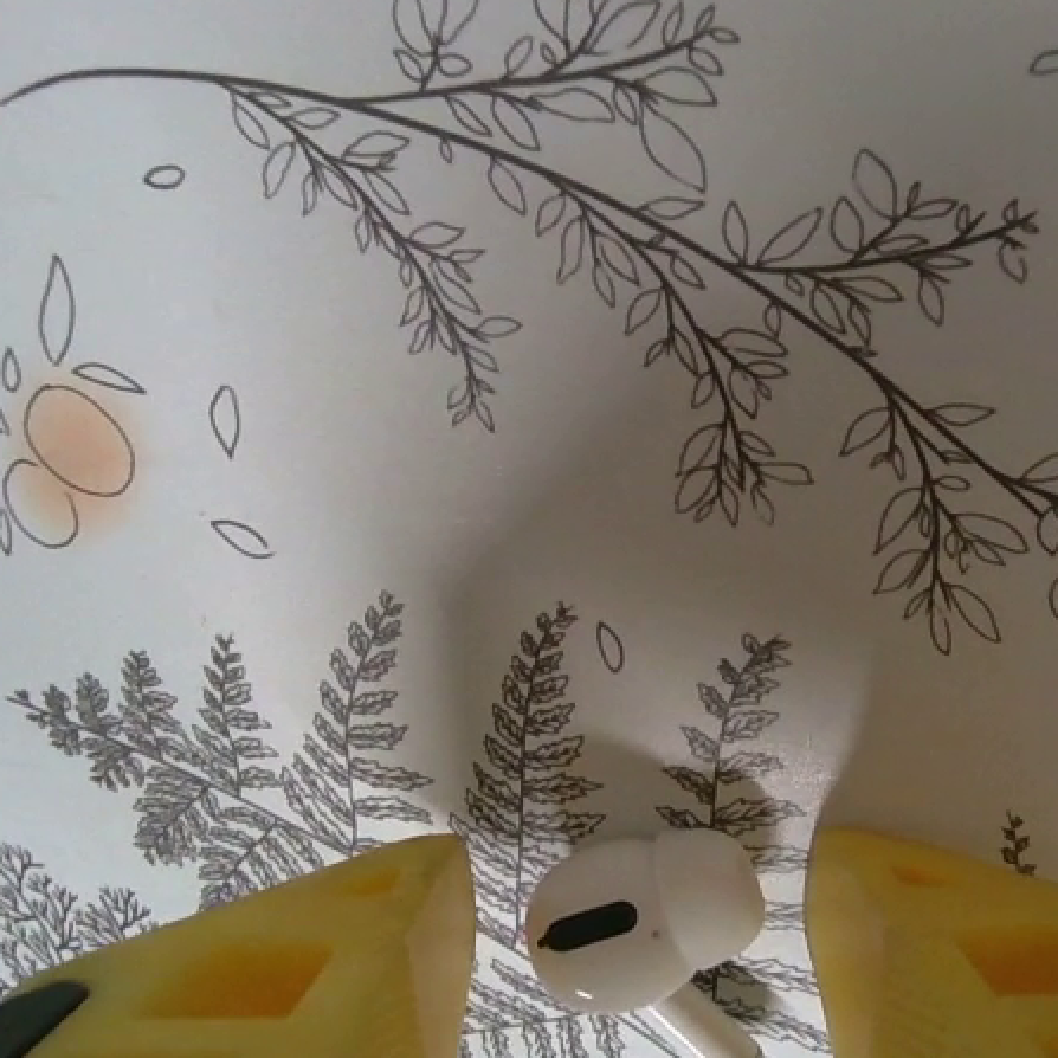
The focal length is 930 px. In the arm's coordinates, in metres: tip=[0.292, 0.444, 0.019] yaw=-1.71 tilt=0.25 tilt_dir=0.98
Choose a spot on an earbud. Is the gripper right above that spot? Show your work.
Earbud: at (640, 914)
Spot straight below the gripper: (645, 874)
Error right in the image ≈ 0.002 m
Error up in the image ≈ 0.002 m
Image right, in the arm's axes = (cos(yaw), sin(yaw)) = (cos(-1.71), sin(-1.71)) = (-0.139, -0.990)
Image up, in the arm's axes = (-sin(yaw), cos(yaw)) = (0.990, -0.139)
Move = error right × image right + error up × image up = 0.002 × (-0.139, -0.990) + 0.002 × (0.990, -0.139) = (0.002, -0.002) m
Target = tip + move = (0.292, 0.444) + (0.002, -0.002) = (0.294, 0.442) m
Length of the move = √(0.002² + (-0.002)²) = 0.003 m
Lined up (within 0.02 m)? 0.003 < 0.02, so yes
